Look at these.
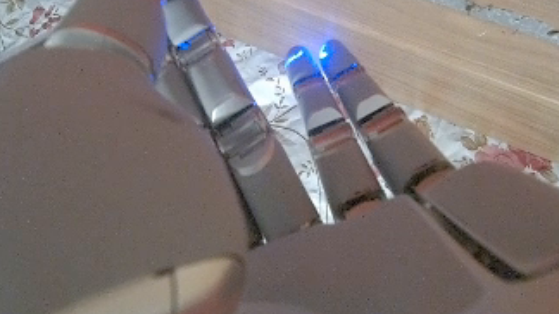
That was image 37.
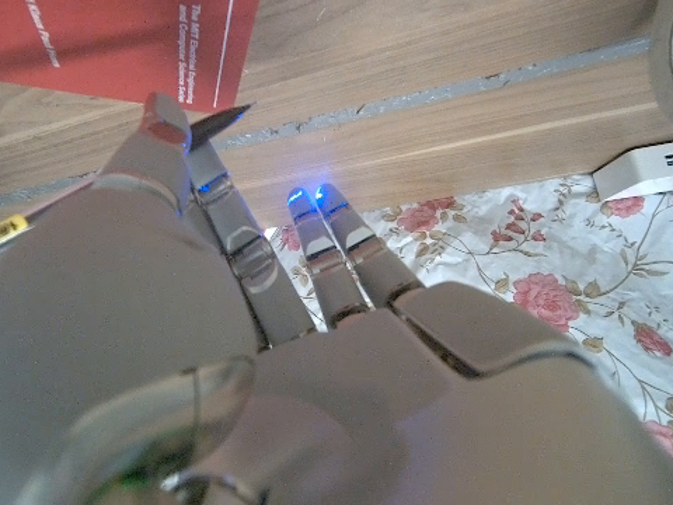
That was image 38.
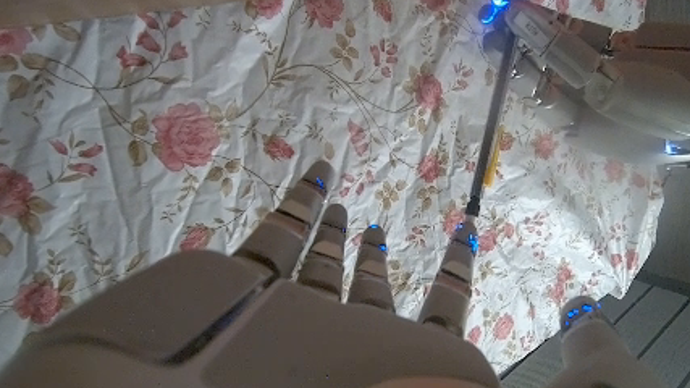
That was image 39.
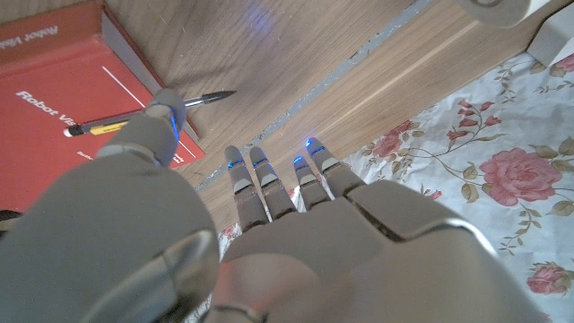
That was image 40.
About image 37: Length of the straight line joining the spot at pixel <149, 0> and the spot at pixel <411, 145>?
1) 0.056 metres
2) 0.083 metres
2) 0.083 metres
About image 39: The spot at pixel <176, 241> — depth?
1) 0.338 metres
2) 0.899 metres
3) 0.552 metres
3) 0.552 metres
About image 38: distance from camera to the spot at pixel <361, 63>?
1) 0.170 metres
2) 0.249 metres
2) 0.249 metres
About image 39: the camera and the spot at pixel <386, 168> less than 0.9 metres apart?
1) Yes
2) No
1) Yes
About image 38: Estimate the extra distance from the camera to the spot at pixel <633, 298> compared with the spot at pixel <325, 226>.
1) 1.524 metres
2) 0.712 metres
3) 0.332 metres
3) 0.332 metres
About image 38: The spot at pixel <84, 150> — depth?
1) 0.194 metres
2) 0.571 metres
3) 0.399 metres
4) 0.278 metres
4) 0.278 metres
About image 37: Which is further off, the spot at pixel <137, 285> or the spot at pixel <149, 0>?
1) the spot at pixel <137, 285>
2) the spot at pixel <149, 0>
2) the spot at pixel <149, 0>
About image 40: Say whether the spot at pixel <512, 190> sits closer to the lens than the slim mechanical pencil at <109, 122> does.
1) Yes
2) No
2) No
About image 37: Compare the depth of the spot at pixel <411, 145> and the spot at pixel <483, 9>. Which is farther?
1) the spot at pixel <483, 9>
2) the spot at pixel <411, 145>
1) the spot at pixel <483, 9>
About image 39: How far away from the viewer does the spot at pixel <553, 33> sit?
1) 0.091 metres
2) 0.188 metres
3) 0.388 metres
2) 0.188 metres
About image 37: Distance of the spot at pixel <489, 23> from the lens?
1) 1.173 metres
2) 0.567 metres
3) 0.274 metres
3) 0.274 metres
